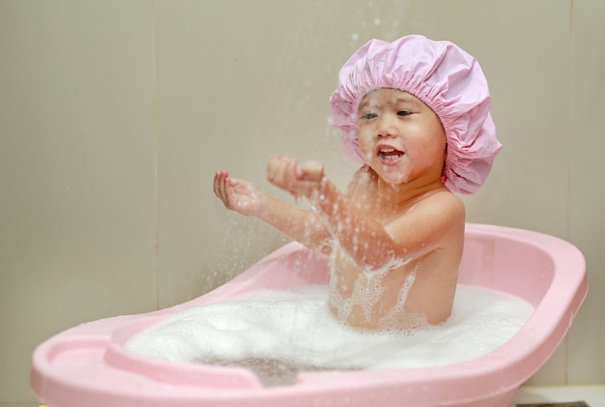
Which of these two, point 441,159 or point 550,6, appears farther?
point 550,6

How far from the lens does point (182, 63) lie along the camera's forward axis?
154 cm

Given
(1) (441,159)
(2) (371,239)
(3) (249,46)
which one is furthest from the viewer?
(3) (249,46)

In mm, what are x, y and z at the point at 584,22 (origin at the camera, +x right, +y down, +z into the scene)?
(619, -397, 1578)

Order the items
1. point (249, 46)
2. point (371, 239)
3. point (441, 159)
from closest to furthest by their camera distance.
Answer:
point (371, 239) → point (441, 159) → point (249, 46)

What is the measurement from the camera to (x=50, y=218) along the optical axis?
1.56 metres

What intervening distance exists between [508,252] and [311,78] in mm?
558

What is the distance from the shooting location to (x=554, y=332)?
3.60ft

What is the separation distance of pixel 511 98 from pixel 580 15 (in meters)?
0.23

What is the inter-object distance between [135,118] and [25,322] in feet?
1.69

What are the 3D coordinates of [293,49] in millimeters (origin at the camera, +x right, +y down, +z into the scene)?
(-20, -330, 1543)

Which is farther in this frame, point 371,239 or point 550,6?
point 550,6

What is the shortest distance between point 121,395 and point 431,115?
69 cm

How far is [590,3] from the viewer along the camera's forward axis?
157 cm

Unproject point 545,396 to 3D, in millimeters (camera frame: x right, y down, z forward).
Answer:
(559, 445, 1652)

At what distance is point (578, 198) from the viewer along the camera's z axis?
1637mm

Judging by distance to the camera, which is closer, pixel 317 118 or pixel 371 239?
pixel 371 239

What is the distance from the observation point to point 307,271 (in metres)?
1.53

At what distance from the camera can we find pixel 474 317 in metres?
1.35

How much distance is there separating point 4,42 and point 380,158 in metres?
0.84

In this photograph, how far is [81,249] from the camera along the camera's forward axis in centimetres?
158

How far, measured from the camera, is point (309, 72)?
155 cm

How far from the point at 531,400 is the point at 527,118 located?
2.09 feet
